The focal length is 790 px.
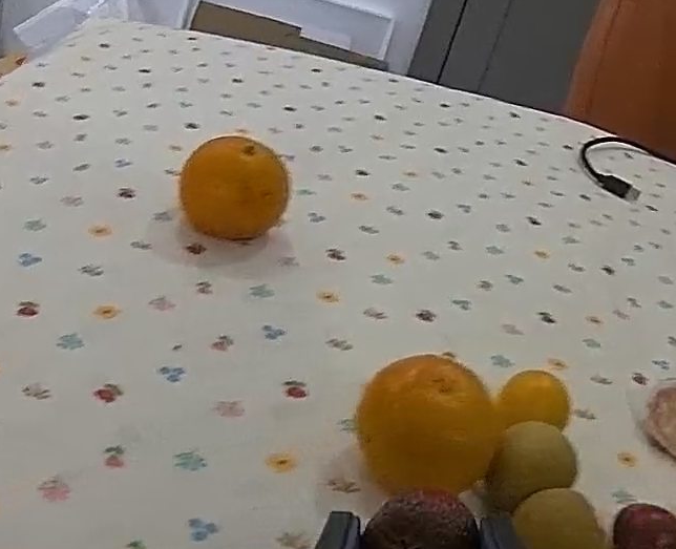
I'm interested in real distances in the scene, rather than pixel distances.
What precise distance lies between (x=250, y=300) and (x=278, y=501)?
0.09 m

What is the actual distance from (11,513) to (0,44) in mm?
1835

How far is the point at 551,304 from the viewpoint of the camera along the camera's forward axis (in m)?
0.32

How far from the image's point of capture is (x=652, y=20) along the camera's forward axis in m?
0.62

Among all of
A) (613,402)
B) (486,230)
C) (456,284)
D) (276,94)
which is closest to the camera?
(613,402)

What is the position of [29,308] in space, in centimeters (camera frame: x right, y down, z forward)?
(-9.8, 0.9, 23.4)

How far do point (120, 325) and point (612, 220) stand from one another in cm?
28.6

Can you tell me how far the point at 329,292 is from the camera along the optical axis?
0.937 ft

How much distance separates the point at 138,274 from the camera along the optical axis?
26.4 cm

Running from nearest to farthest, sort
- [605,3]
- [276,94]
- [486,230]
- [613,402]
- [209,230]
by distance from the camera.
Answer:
[613,402]
[209,230]
[486,230]
[276,94]
[605,3]

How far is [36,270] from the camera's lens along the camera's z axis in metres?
0.25

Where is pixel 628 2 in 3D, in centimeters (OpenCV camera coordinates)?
(24.1, -23.8, 60.8)

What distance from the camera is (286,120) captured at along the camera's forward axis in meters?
0.42

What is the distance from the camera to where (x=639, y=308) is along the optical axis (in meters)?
0.34

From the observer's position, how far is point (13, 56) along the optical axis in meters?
1.57

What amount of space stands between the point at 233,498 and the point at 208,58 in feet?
1.17

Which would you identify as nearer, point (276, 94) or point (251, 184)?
point (251, 184)

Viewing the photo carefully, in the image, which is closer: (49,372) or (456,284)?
(49,372)

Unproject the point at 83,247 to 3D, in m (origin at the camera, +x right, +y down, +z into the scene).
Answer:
(-0.091, -0.011, 0.271)

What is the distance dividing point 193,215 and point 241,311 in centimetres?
5.0

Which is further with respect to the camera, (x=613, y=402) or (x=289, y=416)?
(x=613, y=402)

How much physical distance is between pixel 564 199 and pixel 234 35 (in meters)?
1.36

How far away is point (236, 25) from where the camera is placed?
5.401 ft
